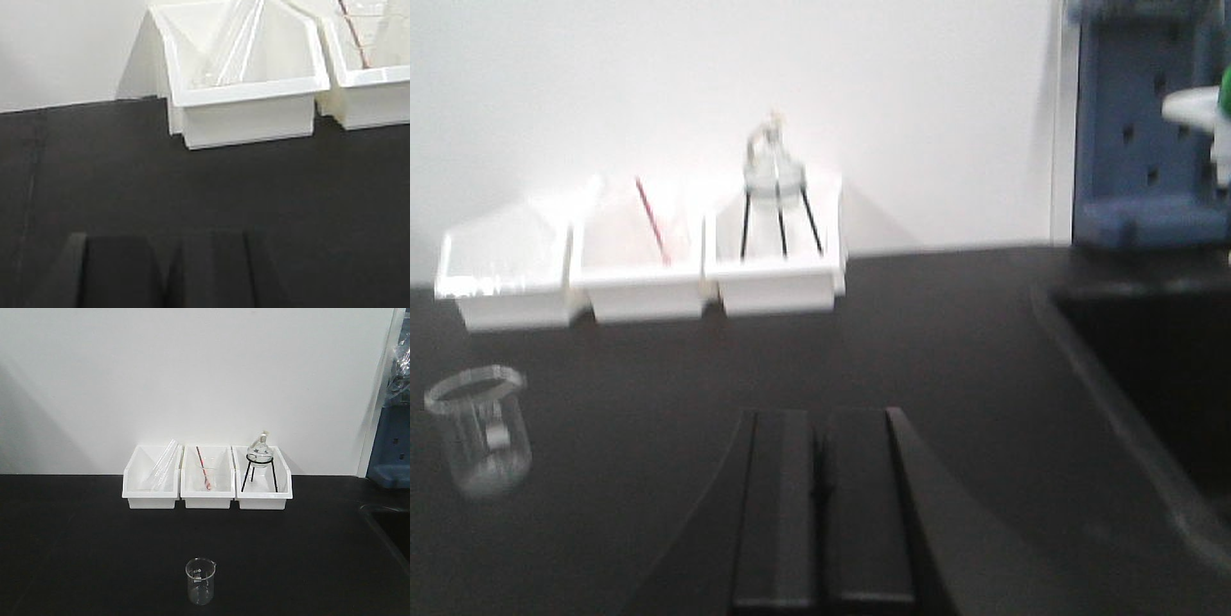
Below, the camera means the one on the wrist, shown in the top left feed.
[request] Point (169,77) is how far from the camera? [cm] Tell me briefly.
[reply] From the viewpoint of this photo, point (169,77) is 72.2 centimetres away.
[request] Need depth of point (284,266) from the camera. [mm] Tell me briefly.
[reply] Point (284,266) appears at a camera distance of 536 millimetres.
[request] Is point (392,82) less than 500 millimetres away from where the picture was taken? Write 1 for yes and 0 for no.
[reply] 0
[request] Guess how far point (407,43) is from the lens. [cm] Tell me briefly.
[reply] The depth of point (407,43) is 89.4 centimetres.
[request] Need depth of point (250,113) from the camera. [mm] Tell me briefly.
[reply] The distance between the lens and point (250,113) is 744 millimetres.
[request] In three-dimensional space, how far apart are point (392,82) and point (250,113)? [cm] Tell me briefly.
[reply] The estimated distance from point (250,113) to point (392,82) is 14.0 centimetres.
